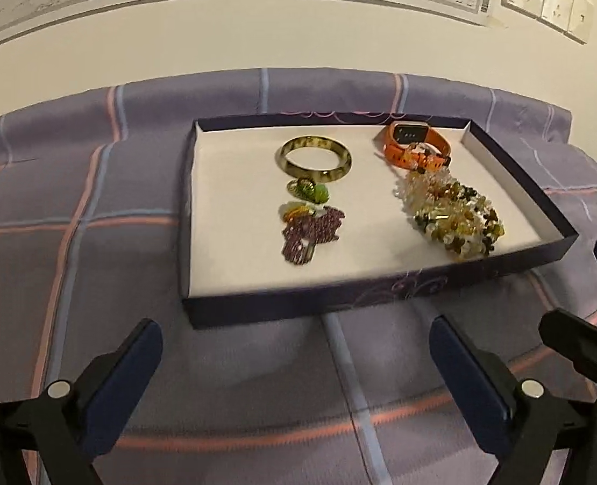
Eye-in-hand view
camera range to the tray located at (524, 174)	10.3 in
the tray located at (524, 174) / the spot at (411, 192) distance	5.1 in
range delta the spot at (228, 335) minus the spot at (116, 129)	-5.8 in
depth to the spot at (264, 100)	13.6 in
